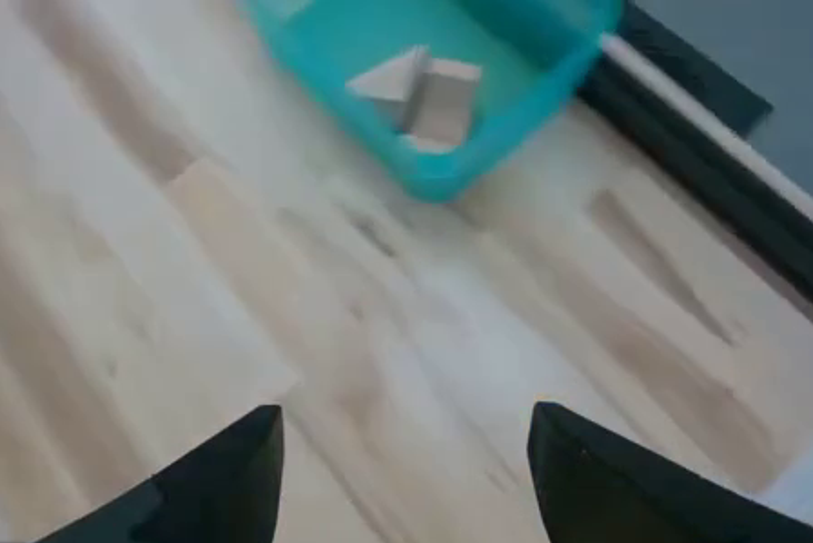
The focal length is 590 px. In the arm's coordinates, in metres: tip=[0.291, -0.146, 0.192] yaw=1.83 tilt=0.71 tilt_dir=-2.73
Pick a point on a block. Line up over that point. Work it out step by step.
Block: at (443, 118)
Where the gripper would land: (425, 499)
Error right in the picture ~ 0.020 m
Error up in the picture ~ 0.204 m
Picture right, in the arm's axes = (cos(yaw), sin(yaw)) = (cos(1.83), sin(1.83)) = (-0.256, 0.967)
Picture up, in the arm's axes = (-sin(yaw), cos(yaw)) = (-0.967, -0.256)
Move = error right * picture right + error up * picture up = 0.020 * (-0.256, 0.967) + 0.204 * (-0.967, -0.256) = (-0.202, -0.033) m
New position = tip + move = (0.291, -0.146) + (-0.202, -0.033) = (0.089, -0.179) m
Distance to move = sqrt((-0.202)**2 + (-0.033)**2) = 0.205 m
Lined up before moving (within 0.02 m)? 0.205 >= 0.02, so no
